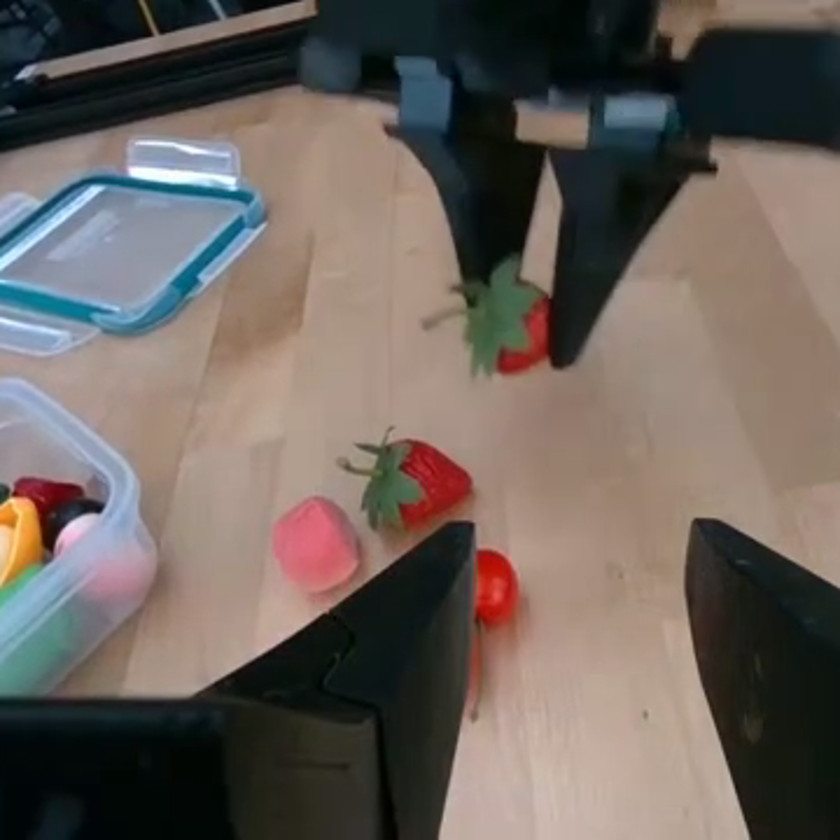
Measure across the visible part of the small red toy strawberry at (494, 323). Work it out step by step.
Real size ~ 3.5 cm
Edges: (465, 283), (527, 368)
Size in pixels = sqrt((527 - 465)**2 + (368 - 283)**2) = 105 px
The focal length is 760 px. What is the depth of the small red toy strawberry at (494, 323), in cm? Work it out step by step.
Depth = focal length * real size / size in pixels = 760 * 3.5 / 105 = 25.3 cm
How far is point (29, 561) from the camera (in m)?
0.271
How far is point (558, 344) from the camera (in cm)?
24.8
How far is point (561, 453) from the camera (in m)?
0.294
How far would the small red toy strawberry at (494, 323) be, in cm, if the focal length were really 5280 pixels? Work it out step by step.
Depth = focal length * real size / size in pixels = 5280 * 3.5 / 105 = 176.0 cm
